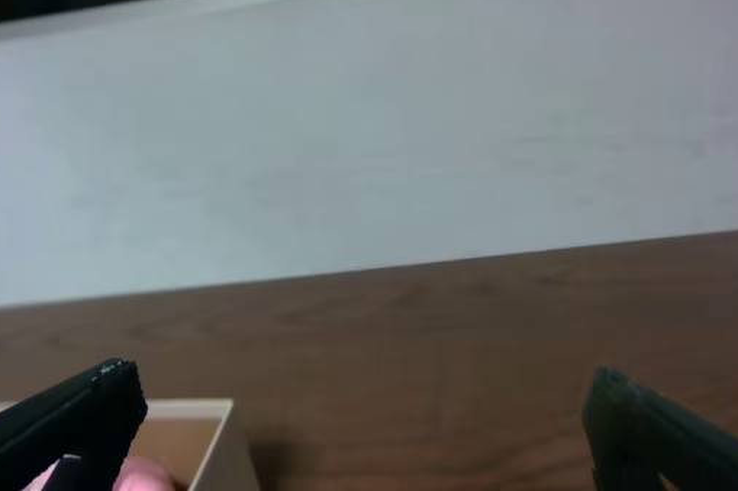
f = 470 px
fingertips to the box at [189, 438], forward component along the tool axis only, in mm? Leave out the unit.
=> 139
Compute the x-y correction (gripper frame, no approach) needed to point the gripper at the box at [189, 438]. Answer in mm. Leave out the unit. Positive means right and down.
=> -106, 170
